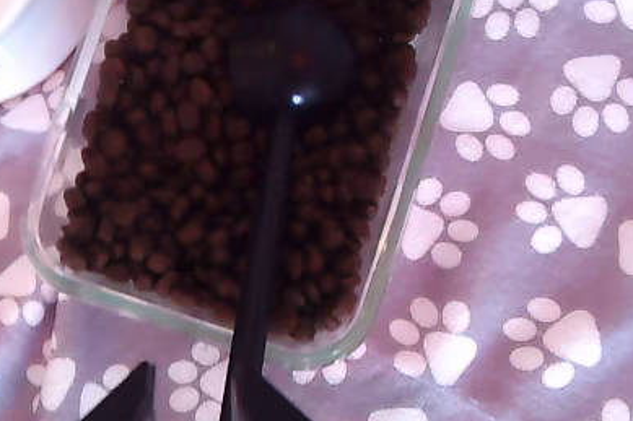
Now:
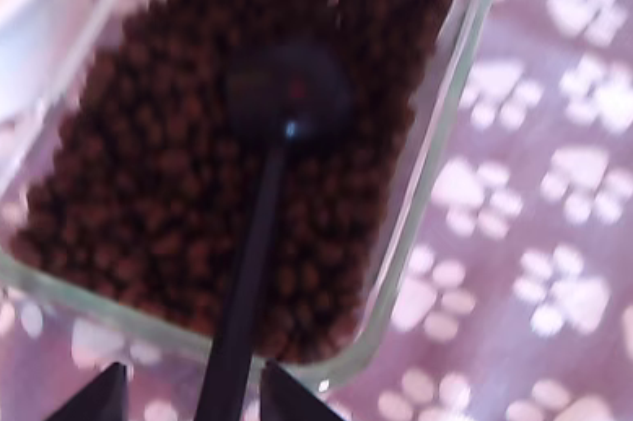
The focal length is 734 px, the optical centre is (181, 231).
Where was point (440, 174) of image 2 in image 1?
[449, 102]
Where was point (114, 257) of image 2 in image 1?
[147, 250]
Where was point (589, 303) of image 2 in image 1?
[588, 220]
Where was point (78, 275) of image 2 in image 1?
[119, 269]
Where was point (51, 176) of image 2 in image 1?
[82, 178]
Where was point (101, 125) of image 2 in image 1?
[120, 119]
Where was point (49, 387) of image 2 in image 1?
[110, 335]
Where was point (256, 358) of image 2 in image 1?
[270, 339]
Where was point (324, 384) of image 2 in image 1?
[328, 361]
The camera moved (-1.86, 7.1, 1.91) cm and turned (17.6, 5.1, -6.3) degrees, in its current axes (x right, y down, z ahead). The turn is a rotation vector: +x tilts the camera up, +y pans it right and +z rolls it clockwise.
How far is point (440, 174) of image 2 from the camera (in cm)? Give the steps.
Same point in image 1: (449, 102)
Lens distortion: small
Without the rotation = (449, 102) rotated by (-17.6, -5.1, 6.3) degrees = (376, 355)
Shift in y = 355 - 174 = 181 px
Pixels from centre = 355 - 231 = 124 px
Depth = (focal length * move down - pixels from centre * move ahead) / shift = (734 * 7.1 - 124 * 1.91) / 181 = (5211.4 - 236.84) / 181 = 4974.56 / 181 = 27.5 cm
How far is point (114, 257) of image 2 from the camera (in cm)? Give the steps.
Same point in image 1: (147, 250)
Lens distortion: small
Without the rotation = (147, 250) rotated by (-17.6, -5.1, 6.3) degrees = (62, 478)
Shift in y = 478 - 257 = 221 px
Pixels from centre = 478 - 231 = 247 px
Depth = (focal length * move down - pixels from centre * move ahead) / shift = (734 * 7.1 - 247 * 1.91) / 221 = (5211.4 - 471.77) / 221 = 4739.63 / 221 = 21.4 cm
